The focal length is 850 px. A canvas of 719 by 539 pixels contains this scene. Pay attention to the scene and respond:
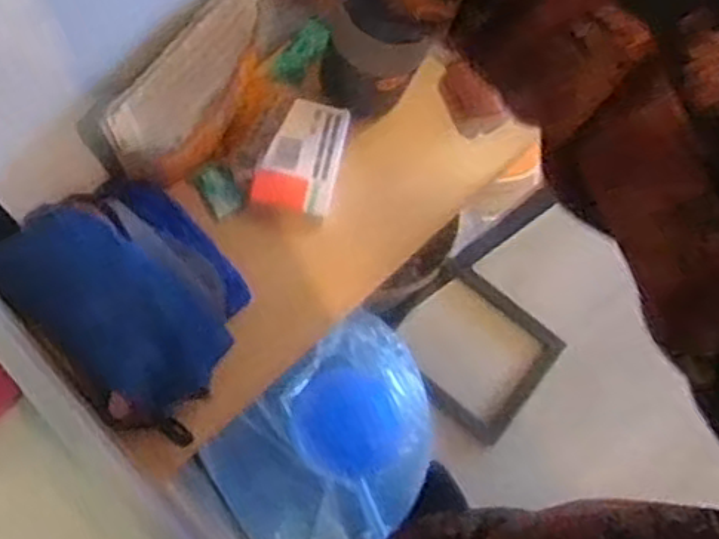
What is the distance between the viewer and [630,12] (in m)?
0.224

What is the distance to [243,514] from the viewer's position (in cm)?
84.9

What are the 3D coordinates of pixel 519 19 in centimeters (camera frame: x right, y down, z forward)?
(4.2, -6.8, 23.6)

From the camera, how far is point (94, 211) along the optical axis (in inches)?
21.65

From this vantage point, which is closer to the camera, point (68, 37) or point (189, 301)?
point (68, 37)

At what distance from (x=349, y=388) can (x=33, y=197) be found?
0.388m

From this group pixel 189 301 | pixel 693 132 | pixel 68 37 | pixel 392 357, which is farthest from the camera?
pixel 392 357

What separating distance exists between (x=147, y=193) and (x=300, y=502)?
0.375 m

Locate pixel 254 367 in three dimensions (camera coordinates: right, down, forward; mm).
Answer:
(-77, 68, 603)

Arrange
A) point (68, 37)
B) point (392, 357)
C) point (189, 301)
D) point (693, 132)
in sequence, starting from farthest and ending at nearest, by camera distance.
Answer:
point (392, 357), point (189, 301), point (68, 37), point (693, 132)

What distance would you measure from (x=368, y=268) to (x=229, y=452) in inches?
12.16

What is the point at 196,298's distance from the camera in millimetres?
568

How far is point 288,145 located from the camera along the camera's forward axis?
61.7cm

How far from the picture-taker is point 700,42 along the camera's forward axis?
22.2cm

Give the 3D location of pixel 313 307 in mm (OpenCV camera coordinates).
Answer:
(-37, 26, 621)

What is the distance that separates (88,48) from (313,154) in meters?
0.219

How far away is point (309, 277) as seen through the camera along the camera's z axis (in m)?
0.630

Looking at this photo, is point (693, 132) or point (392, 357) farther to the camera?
point (392, 357)

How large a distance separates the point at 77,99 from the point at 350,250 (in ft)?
0.789

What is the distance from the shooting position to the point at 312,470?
0.824 metres

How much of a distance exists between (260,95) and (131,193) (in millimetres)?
126

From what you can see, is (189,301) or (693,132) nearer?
(693,132)

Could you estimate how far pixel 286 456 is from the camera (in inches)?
32.76
